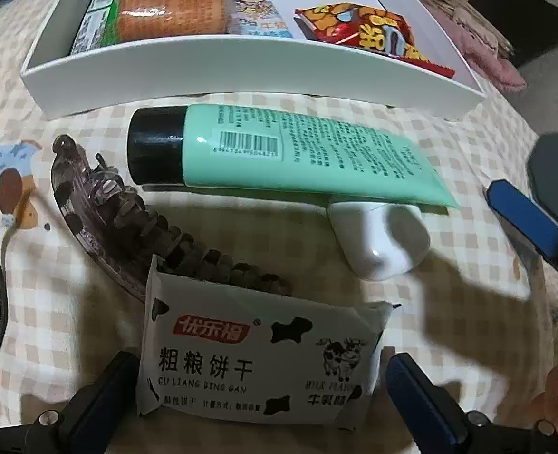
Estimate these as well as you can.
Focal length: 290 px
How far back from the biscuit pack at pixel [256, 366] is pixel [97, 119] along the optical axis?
3.2 cm
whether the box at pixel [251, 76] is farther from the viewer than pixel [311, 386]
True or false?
True
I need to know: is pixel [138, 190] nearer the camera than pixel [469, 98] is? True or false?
True
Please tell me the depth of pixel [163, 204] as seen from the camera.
10.7 cm
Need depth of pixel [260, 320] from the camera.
7.9 cm
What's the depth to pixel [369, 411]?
9.4 cm
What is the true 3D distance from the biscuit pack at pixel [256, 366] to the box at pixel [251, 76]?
12.0 cm
